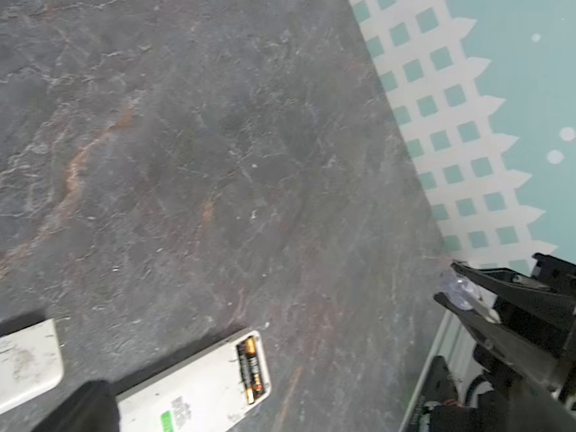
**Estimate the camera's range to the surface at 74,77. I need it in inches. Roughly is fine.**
Close to 12 inches.

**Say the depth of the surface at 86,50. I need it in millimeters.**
Approximately 326 millimeters.

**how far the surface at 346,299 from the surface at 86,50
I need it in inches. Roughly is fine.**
It's about 14 inches.

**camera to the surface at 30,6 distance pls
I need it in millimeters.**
The depth is 300 millimeters.

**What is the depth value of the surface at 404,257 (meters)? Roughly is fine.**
Somewhere near 0.64 meters.

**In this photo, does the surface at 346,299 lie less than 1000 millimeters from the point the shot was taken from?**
Yes.

